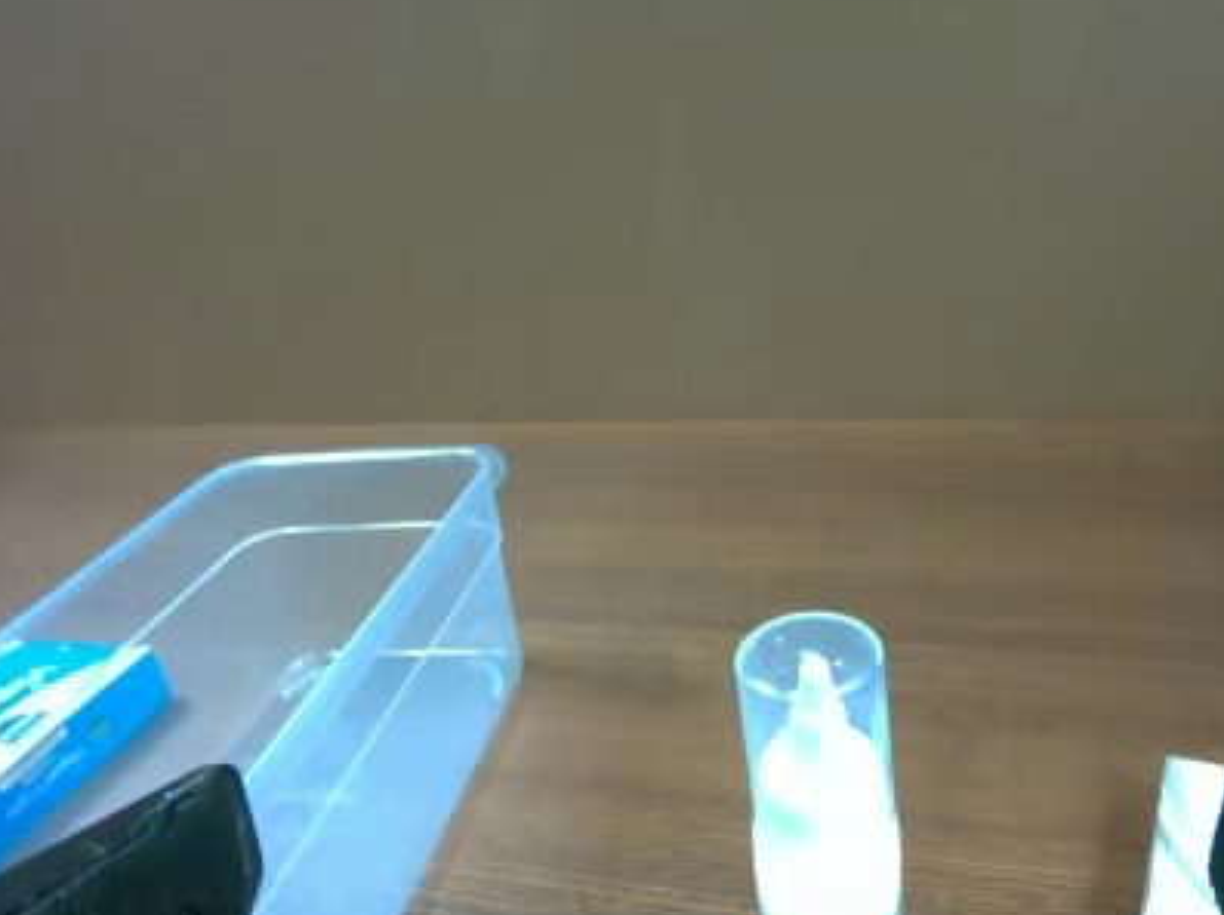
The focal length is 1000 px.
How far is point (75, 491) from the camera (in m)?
0.672
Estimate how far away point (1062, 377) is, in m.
0.584
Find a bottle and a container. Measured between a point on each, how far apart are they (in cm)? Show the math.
Bottle: pixel (809, 654), depth: about 19.4 cm
Container: pixel (309, 589), depth: about 42.9 cm
Difference in the image plane: about 20.5 cm
Depth difference = 42.9 - 19.4 = 23.5 cm
Straight-line distance = sqrt(difference in the image plane^2 + depth difference^2) = sqrt(20.5^2 + 23.5^2) = 31.2 cm
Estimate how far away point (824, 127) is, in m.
0.546
